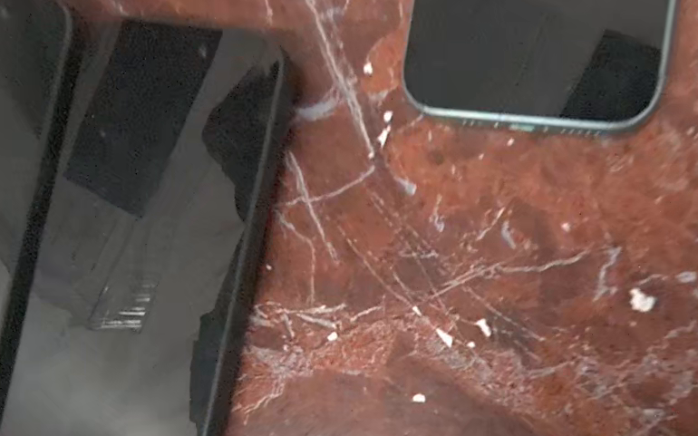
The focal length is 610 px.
Between point (200, 279) and point (680, 100), what's closest to the camera? point (680, 100)
How far does point (396, 224) lie from the point of view of this shot? 18.1cm
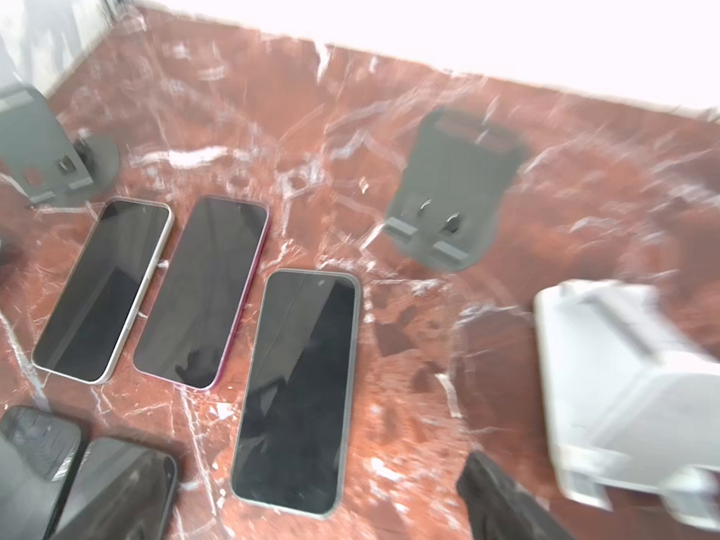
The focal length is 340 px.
Between point (261, 111) and point (564, 469), what's closest to the camera? point (564, 469)
How far does point (680, 138) lie from the point of view of this shot? 32.2cm
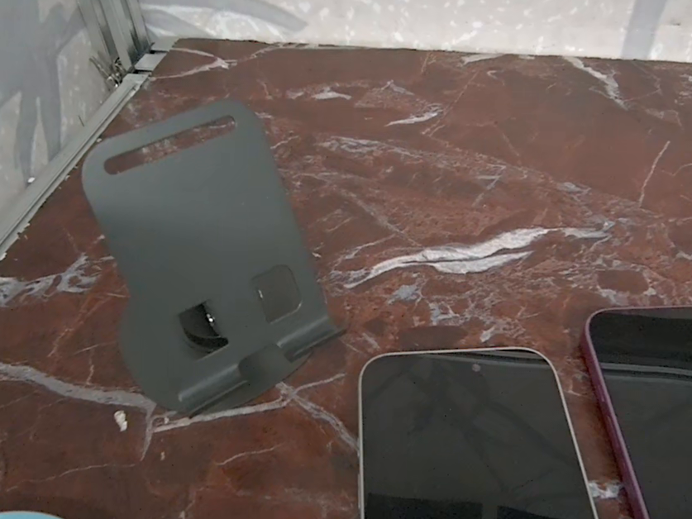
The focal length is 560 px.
Between point (685, 74) and point (326, 264), what's closest to the camera? point (326, 264)
How far does point (621, 429) lie from the point of view of this shot? 18.5cm
